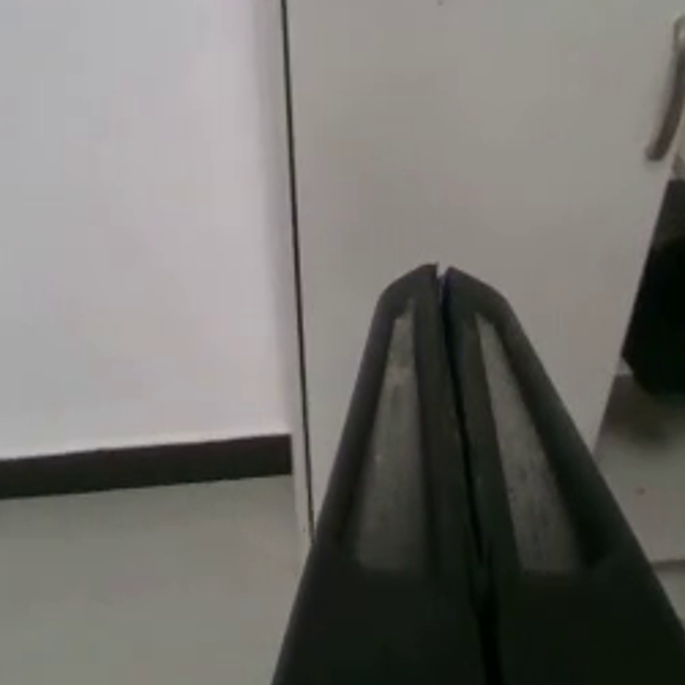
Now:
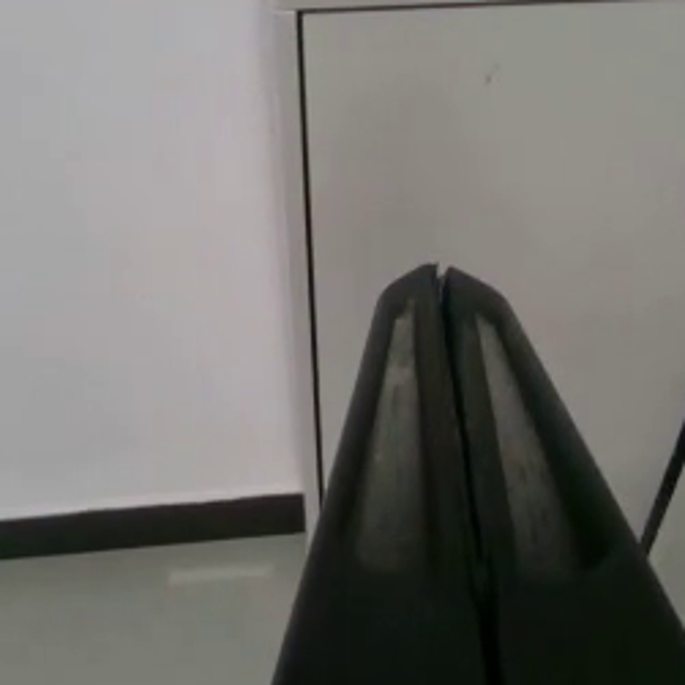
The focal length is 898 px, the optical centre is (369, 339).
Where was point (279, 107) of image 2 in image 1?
[266, 22]
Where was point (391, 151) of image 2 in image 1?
[360, 64]
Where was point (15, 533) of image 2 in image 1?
[21, 471]
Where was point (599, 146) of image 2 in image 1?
[538, 63]
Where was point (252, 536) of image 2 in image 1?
[245, 477]
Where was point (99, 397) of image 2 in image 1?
[101, 337]
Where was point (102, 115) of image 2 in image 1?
[107, 66]
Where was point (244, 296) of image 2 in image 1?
[235, 239]
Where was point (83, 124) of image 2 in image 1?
[89, 74]
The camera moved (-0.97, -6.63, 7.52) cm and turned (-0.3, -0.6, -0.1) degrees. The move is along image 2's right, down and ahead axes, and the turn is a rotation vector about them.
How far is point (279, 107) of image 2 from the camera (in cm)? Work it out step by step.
Match in image 1: (266, 22)
Lens distortion: small
With the camera's turn undone = (266, 22) rotated by (0.3, 0.6, 0.1) degrees = (276, 17)
Parallax in y = 17 − 107 = -90 px
Pixels from centre = 17 − 339 = -322 px
Depth = (focal length × move down − pixels from centre × move ahead) ÷ parallax = (898 × (-6.63) − (-322) × 7.52) ÷ (-90) = (-5953.74 − (-2421.44)) ÷ (-90) = -3532.3 ÷ (-90) = 39.2 cm
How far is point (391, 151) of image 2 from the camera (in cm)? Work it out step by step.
Match in image 1: (360, 64)
Lens distortion: small
With the camera's turn undone = (360, 64) rotated by (0.3, 0.6, 0.1) degrees = (370, 59)
Parallax in y = 59 − 151 = -92 px
Pixels from centre = 59 − 339 = -280 px
Depth = (focal length × move down − pixels from centre × move ahead) ÷ parallax = (898 × (-6.63) − (-280) × 7.52) ÷ (-92) = (-5953.74 − (-2105.6)) ÷ (-92) = -3848.14 ÷ (-92) = 41.8 cm
